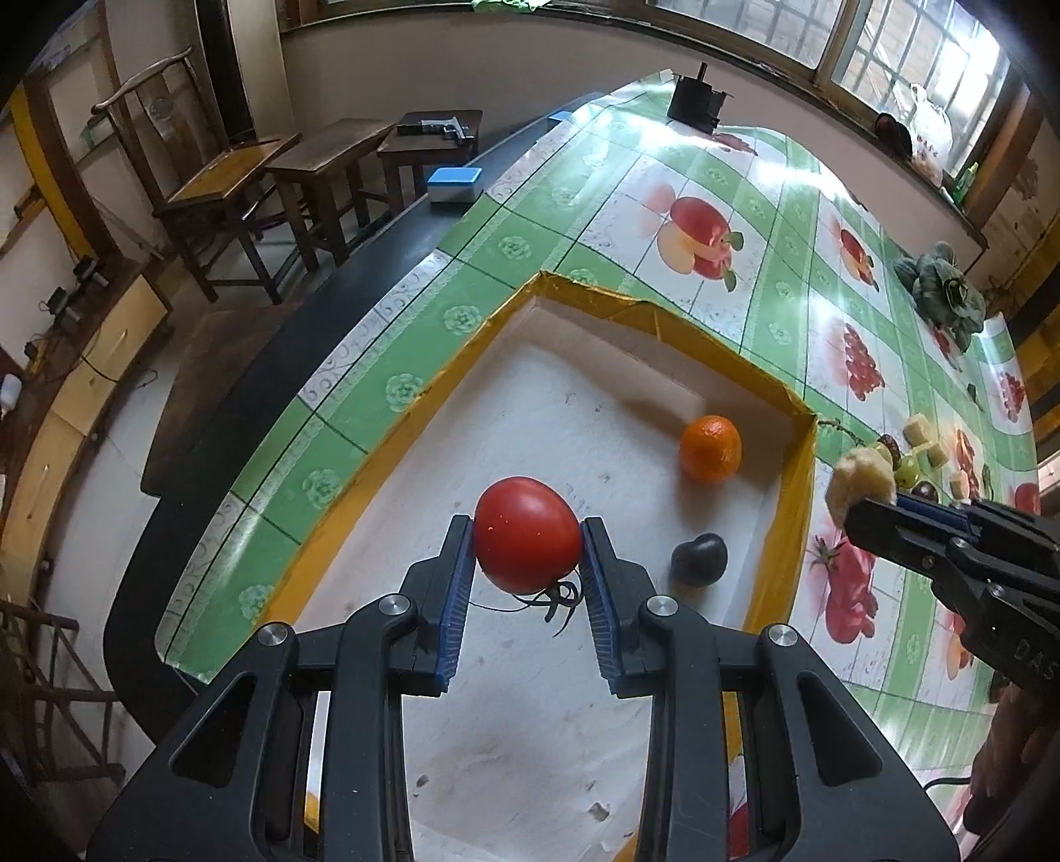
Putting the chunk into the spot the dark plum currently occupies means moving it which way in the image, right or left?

left

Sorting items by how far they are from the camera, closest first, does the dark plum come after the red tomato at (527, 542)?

yes

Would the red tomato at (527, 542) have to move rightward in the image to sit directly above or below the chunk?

yes

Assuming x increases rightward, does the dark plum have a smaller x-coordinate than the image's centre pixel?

no

